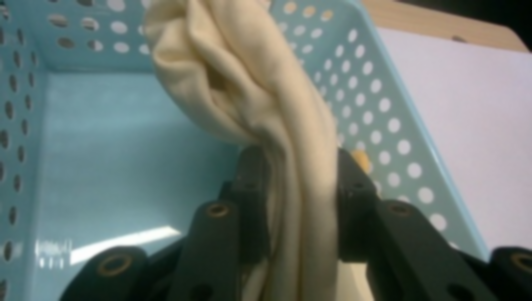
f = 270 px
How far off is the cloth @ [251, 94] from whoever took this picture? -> Maybe 9 centimetres.
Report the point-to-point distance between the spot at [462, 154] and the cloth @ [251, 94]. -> Somewhere around 31 centimetres.
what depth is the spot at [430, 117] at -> I'd estimate 31 centimetres.
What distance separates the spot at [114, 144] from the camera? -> 17 centimetres from the camera.
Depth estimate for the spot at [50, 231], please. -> I'd say 14 centimetres.
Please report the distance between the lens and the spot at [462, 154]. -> That's 30 centimetres.
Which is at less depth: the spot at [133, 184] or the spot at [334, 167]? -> The spot at [334, 167] is in front.
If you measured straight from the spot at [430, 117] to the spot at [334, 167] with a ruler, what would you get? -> I get 28 centimetres.
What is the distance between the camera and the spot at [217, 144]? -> Estimated at 20 centimetres.
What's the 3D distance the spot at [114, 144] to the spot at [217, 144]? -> 7 centimetres
